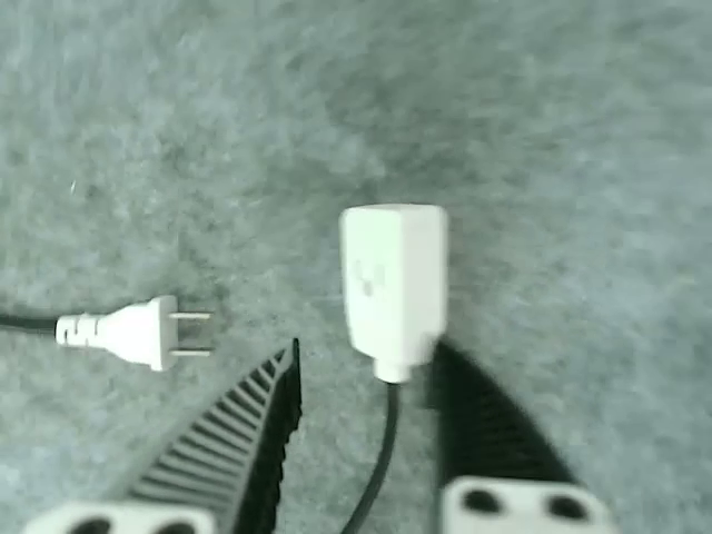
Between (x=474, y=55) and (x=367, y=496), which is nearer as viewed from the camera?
(x=474, y=55)

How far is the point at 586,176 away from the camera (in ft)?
0.467

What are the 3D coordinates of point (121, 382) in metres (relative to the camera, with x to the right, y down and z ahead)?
(-0.074, 0.039, 0.169)

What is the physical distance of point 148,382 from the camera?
169 mm

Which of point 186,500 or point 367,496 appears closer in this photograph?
point 186,500

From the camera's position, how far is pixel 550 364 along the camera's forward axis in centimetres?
16.5

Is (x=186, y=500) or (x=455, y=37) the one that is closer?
(x=186, y=500)

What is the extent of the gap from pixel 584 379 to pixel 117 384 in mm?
155

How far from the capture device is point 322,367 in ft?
0.543

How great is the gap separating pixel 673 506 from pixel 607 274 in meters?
0.106

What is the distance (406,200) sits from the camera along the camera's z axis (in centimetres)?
14.5

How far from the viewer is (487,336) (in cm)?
16.0

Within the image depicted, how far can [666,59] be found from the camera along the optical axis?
13.1 cm

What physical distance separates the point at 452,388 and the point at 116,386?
119 millimetres

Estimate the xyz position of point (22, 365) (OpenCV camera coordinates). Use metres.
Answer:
(-0.105, 0.033, 0.166)

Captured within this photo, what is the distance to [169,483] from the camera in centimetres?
7.9

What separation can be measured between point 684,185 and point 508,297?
2.27 inches
